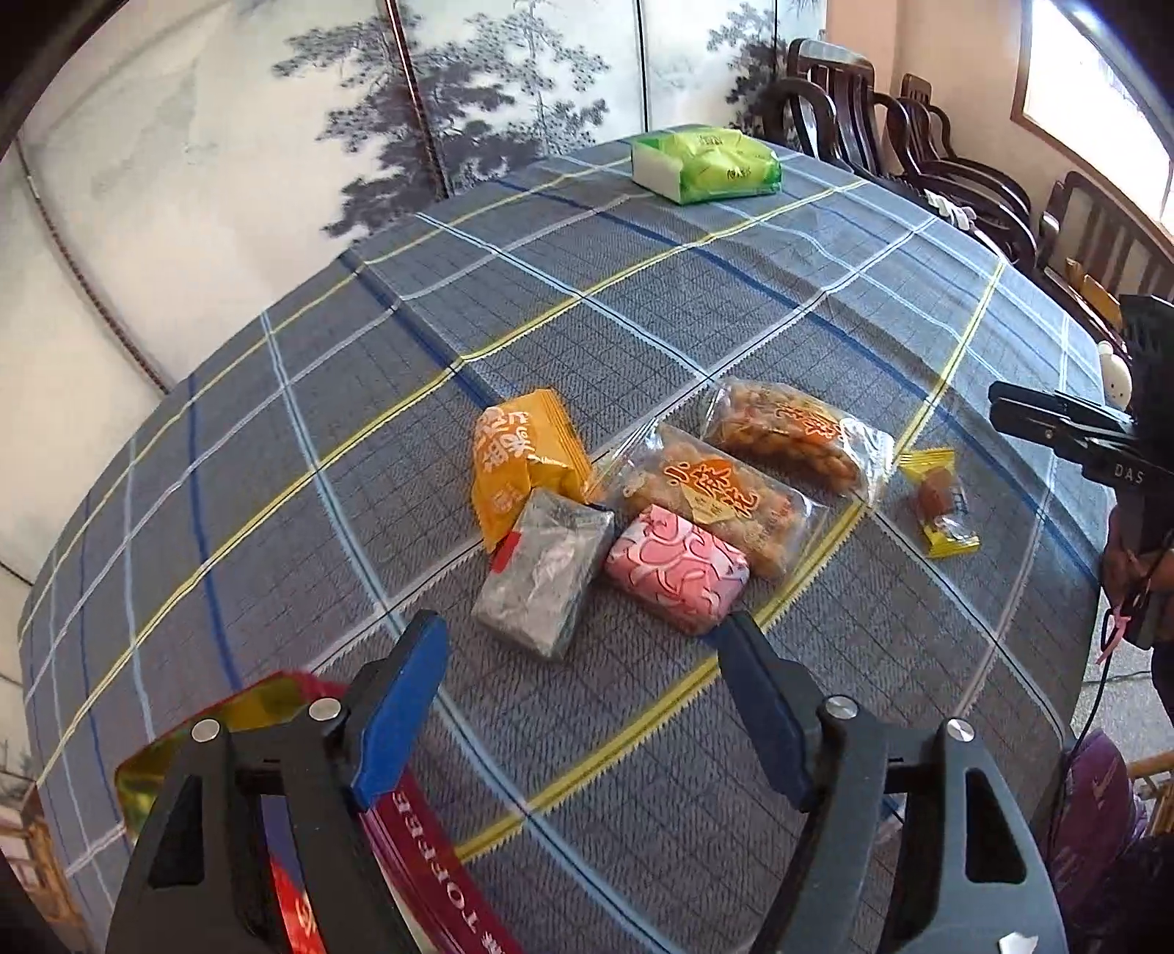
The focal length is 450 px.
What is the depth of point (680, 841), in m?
0.133
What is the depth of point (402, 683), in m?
0.084
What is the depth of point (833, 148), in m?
0.717
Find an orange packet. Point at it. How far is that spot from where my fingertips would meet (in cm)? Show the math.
Where the fingertips would meet: at (583, 617), depth ≈ 13.1 cm
Orange packet: at (527, 445), depth ≈ 18.8 cm
Forward = object depth - fingertip depth = 18.8 - 13.1 = 5.7 cm
Right of the fingertips ≈ -2.3 cm
Down from the fingertips ≈ -5.8 cm
Distance = √(forward² + right² + down²) = √(5.7² + (-2.3)² + (-5.8)²) = 8.5 cm
